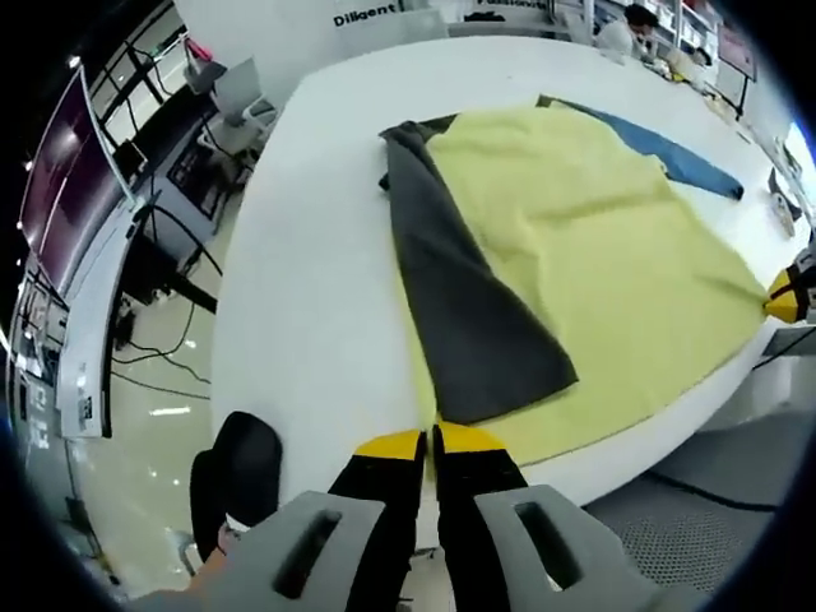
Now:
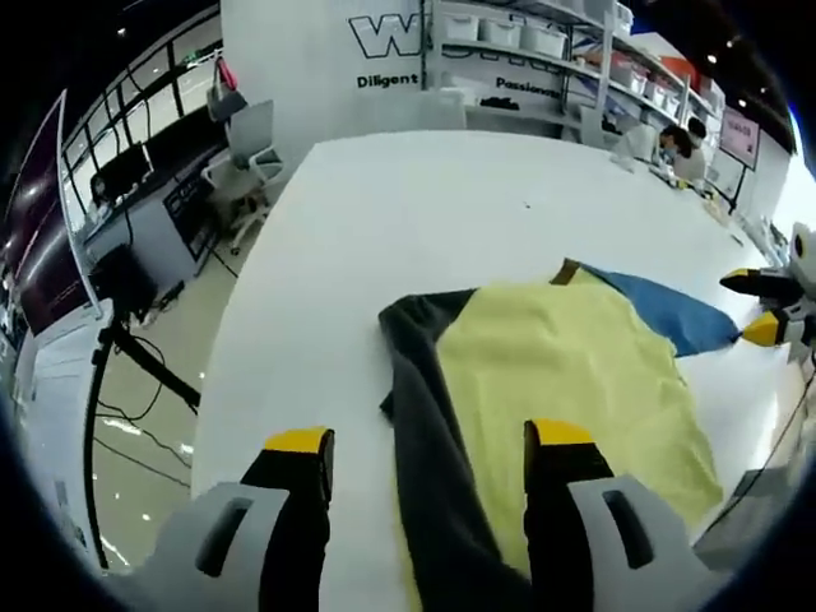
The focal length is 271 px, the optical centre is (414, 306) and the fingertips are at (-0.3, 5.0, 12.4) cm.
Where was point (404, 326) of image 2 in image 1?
[399, 135]
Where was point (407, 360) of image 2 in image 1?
[401, 149]
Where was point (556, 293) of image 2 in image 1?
[534, 114]
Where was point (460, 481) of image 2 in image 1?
[457, 222]
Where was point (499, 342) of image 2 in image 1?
[482, 142]
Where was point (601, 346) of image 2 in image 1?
[583, 149]
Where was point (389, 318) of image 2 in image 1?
[386, 134]
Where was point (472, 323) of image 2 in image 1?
[457, 131]
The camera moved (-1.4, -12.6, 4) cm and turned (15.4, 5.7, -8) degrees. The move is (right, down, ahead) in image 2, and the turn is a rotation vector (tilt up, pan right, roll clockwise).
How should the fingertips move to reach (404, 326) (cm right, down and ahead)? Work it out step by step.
In image 1: (399, 135)
Lens distortion: too large to triangulate
Estimated depth ≈ 24.3 cm
Right of the camera = (x - centre x) × depth / focal length = (404 - 414) × 24.3 / 271 = -0.9 cm
Down from the camera = (y - centre y) × depth / focal length = (326 - 306) × 24.3 / 271 = 1.8 cm
From the fingertips = (right, down, depth) - fingertips = (-0.9, 1.8, 24.3) - (-0.3, 5.0, 12.4) = (-0.6, -3.2, 11.9) cm
Would the fingertips close on that exact spot? no
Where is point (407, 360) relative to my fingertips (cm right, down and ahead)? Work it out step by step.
In image 1: (401, 149)
Lens distortion: too large to triangulate
Estimated depth ≈ 21.7 cm
Right of the camera = (x - centre x) × depth / focal length = (407 - 414) × 21.7 / 271 = -0.6 cm
Down from the camera = (y - centre y) × depth / focal length = (360 - 306) × 21.7 / 271 = 4.3 cm
From the fingertips = (right, down, depth) - fingertips = (-0.6, 4.3, 21.7) - (-0.3, 5.0, 12.4) = (-0.3, -0.7, 9.3) cm
Would the fingertips close on that exact spot? no
